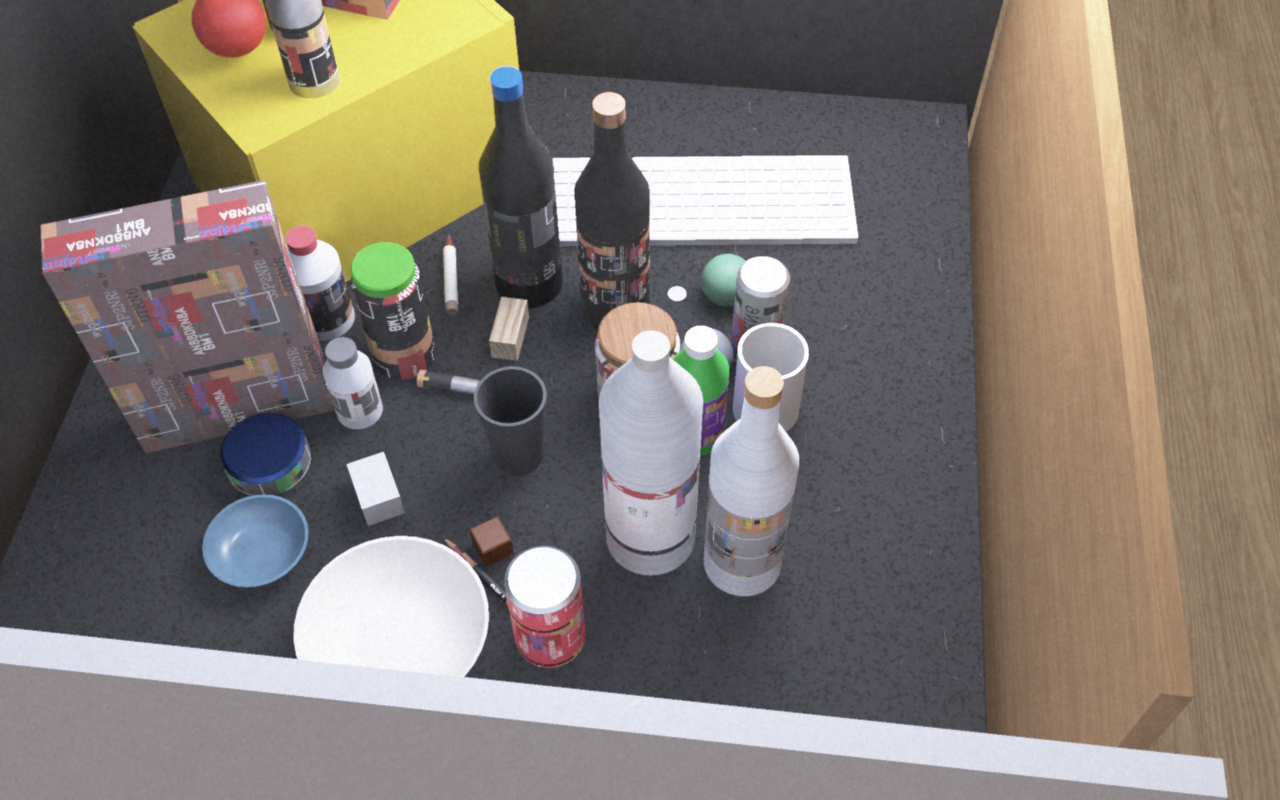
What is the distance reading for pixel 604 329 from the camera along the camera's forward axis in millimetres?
1337

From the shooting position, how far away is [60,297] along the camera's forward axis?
1.178m

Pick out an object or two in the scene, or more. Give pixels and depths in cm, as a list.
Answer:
- bottle (751, 492): 113.5 cm

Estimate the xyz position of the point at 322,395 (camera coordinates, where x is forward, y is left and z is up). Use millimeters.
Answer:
(1389, 328, 5)

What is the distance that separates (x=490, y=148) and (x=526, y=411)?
0.264 metres

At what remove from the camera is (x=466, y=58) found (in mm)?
1405

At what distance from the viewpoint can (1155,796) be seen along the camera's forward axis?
684 mm

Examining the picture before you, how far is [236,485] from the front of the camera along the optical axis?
134.6 cm

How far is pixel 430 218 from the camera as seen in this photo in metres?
1.537

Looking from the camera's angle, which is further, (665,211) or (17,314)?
(665,211)

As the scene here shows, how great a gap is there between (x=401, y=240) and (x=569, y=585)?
1.787ft

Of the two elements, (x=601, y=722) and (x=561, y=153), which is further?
(x=561, y=153)

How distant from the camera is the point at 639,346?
42.20 inches

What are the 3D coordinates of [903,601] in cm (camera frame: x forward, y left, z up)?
(128.6, -25.2, -19.3)

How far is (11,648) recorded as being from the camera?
724 millimetres

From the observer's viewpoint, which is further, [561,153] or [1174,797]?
[561,153]

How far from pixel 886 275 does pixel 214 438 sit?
752 millimetres

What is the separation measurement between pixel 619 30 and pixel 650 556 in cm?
70.4
